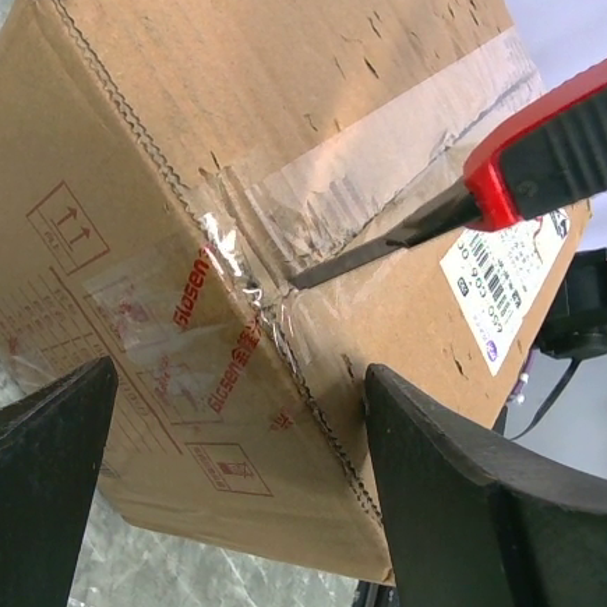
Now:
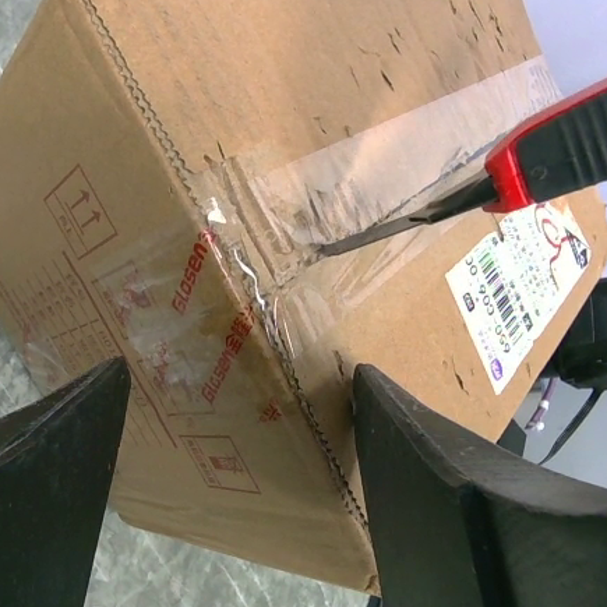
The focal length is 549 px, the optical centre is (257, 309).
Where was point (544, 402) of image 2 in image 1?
[524, 375]
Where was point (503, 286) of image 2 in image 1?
moved
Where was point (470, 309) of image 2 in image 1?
moved
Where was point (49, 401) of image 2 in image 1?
on the gripper
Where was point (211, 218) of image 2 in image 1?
moved
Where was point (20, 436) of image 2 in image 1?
on the gripper
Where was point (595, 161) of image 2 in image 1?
moved
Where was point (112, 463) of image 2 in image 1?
on the gripper
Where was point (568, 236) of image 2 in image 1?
hidden
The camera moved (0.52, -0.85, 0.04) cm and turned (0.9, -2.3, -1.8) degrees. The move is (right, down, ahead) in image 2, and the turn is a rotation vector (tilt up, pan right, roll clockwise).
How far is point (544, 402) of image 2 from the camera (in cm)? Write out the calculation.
Same point in image 1: (524, 375)
Lens distortion: small
Without the rotation = (524, 375) rotated by (-0.9, 2.3, 1.8) degrees = (550, 394)
Shift in y = 394 - 402 = -8 px, too small to triangulate
Estimated depth ≈ 60.0 cm
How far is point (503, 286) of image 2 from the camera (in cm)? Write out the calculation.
Same point in image 1: it moved, so can't triangulate
Estimated depth ≈ 21.2 cm
